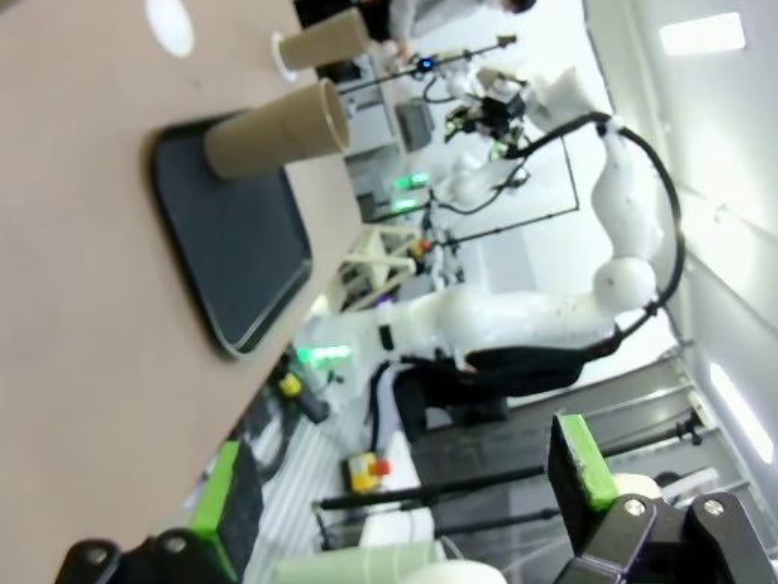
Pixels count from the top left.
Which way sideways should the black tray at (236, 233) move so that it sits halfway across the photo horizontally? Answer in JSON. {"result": "right"}
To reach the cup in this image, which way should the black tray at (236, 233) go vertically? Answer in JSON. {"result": "up"}
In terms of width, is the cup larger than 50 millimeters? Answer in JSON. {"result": true}
